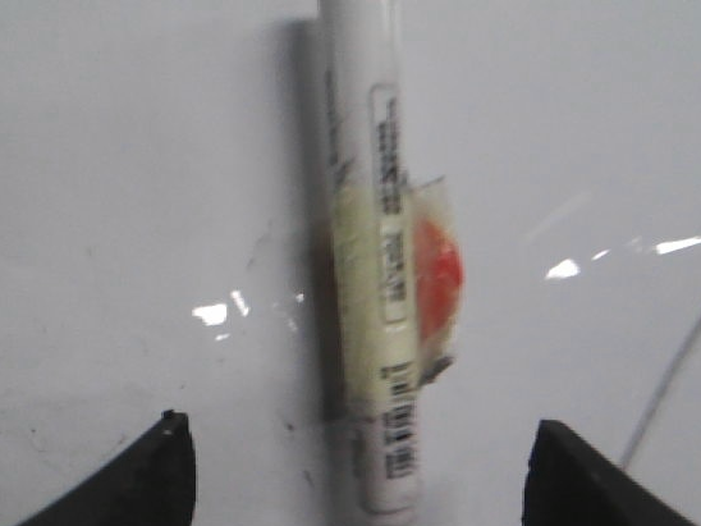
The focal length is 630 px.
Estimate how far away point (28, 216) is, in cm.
13.0
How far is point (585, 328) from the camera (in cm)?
17.6
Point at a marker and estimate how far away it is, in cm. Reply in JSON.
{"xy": [372, 236], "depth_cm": 12.9}
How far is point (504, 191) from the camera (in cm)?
16.5
